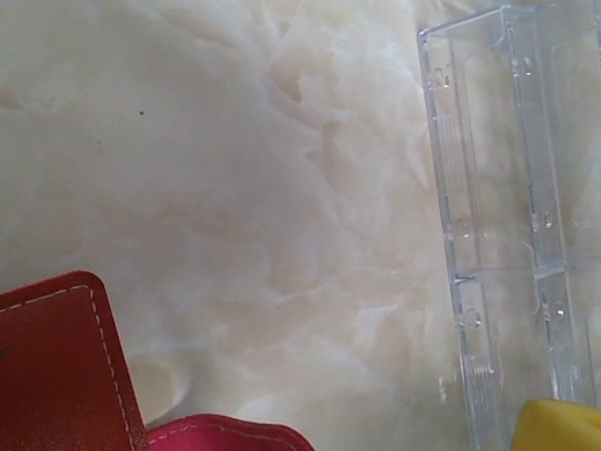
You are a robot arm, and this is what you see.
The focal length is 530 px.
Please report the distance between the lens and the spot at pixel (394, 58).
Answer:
about 20.4 cm
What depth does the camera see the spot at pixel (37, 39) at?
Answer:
about 11.5 cm
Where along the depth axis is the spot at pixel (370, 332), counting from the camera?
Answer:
about 18.5 cm
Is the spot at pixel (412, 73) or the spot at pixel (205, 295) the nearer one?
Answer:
the spot at pixel (205, 295)
